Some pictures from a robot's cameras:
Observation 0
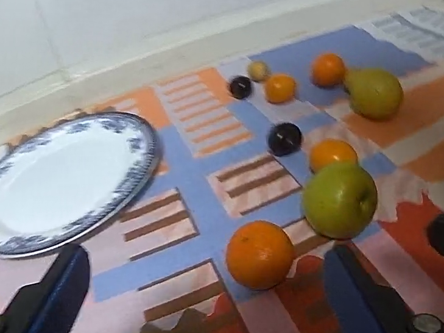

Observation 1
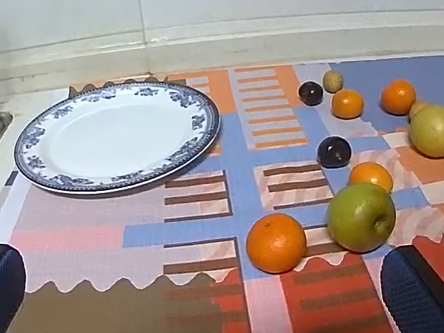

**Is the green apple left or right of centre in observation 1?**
Right

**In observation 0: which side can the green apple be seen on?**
Right

